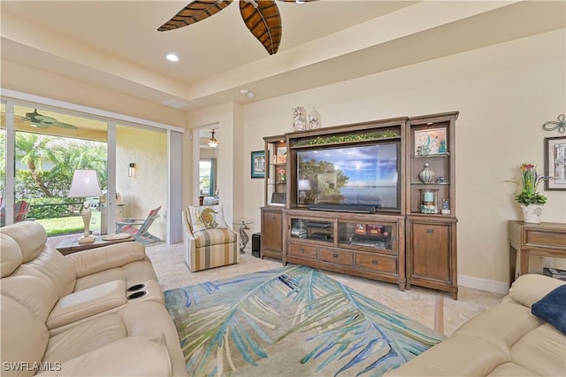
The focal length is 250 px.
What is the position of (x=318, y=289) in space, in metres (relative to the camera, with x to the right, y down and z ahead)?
(0.42, 1.17, 2.90)

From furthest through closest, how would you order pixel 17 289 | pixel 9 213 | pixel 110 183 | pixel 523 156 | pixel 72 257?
pixel 110 183, pixel 9 213, pixel 523 156, pixel 72 257, pixel 17 289

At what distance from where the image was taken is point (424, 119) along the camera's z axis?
9.46ft

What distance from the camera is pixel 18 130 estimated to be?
3.42 meters

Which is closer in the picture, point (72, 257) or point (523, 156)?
point (72, 257)

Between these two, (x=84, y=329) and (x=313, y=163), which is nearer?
(x=84, y=329)

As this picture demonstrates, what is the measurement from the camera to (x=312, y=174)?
3.86 metres

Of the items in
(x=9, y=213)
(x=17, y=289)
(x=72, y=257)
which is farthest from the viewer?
(x=9, y=213)

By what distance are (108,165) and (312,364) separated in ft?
14.7

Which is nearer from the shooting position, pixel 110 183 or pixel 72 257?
pixel 72 257

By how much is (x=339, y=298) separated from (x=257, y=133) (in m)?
3.24

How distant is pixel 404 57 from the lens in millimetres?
3129

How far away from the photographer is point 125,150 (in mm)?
4672

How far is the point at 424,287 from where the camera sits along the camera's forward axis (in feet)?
9.52

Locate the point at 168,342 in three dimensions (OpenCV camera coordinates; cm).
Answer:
(-58, 77, 126)

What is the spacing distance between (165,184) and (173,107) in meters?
1.60

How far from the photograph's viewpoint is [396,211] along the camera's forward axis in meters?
3.17

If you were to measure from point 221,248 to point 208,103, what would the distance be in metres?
2.87

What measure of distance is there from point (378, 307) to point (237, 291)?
4.96 feet

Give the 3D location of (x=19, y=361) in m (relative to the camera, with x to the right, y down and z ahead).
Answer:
(-0.97, 0.64, 0.92)

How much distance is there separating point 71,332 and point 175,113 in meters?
4.78

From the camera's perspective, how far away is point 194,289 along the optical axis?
9.54 ft

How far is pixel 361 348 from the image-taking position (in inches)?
73.2
